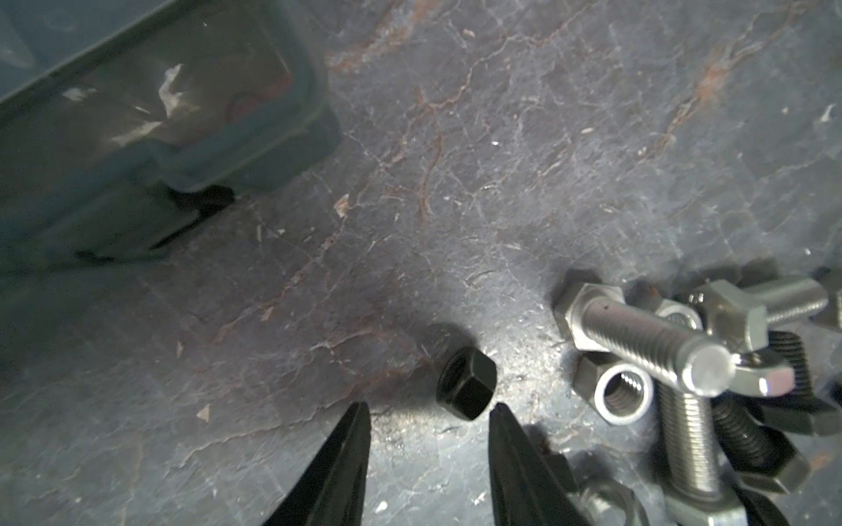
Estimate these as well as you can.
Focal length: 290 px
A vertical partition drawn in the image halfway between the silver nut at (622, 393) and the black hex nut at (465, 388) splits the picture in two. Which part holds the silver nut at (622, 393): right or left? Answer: Right
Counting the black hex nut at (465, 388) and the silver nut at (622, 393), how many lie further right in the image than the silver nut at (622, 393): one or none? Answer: None
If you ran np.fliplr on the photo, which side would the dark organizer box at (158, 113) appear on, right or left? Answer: Right
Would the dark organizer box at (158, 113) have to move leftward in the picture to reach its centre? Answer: No
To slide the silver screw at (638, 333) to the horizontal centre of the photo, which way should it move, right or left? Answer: Left
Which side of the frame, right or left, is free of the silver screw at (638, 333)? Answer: Left
